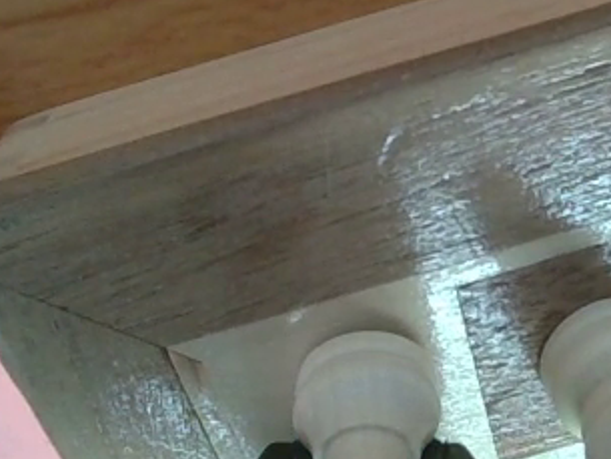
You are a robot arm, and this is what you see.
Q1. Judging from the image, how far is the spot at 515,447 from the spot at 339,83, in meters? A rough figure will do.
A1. 0.05 meters

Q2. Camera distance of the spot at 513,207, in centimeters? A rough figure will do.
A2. 8 centimeters

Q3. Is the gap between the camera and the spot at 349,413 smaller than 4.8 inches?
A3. yes

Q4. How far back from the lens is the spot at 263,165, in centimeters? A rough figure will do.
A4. 8 centimeters

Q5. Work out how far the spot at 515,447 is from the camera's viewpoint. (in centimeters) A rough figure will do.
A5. 10 centimeters

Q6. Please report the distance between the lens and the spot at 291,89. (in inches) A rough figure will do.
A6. 3 inches

